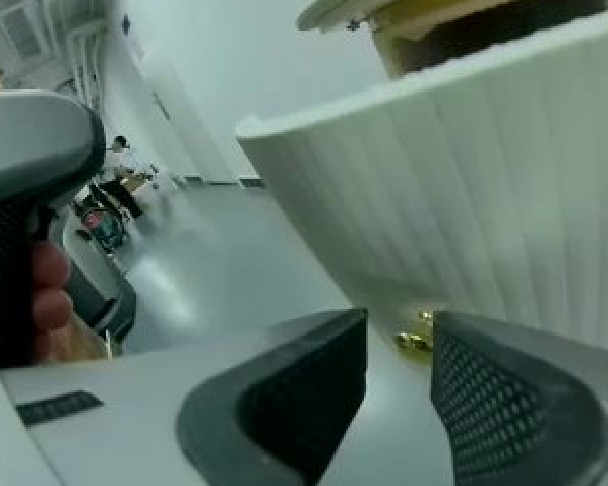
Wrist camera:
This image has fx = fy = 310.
Query: If I'm looking through this camera, how far away is the spot at pixel [169, 133]? Reply in plain English.
Result: In this image, the depth of the spot at pixel [169, 133] is roughly 3.44 m.
Query: The spot at pixel [192, 192] closer than 9 m to the lens? Answer yes or no.
Result: yes
Query: The spot at pixel [222, 169] and the spot at pixel [222, 265]: which one is nearer to the camera? Reply in plain English.
Result: For the spot at pixel [222, 169] versus the spot at pixel [222, 265], closer to the camera is the spot at pixel [222, 265].
Query: So which is further, the spot at pixel [179, 285] or the spot at pixel [360, 53]? Reply in plain English.
Result: Of the two, the spot at pixel [179, 285] and the spot at pixel [360, 53], the farther is the spot at pixel [179, 285].
Query: What's the depth of the spot at pixel [273, 226] in this frame? Reply in plain English.
Result: Along the camera's viewing axis, the spot at pixel [273, 226] is 1.95 m out.
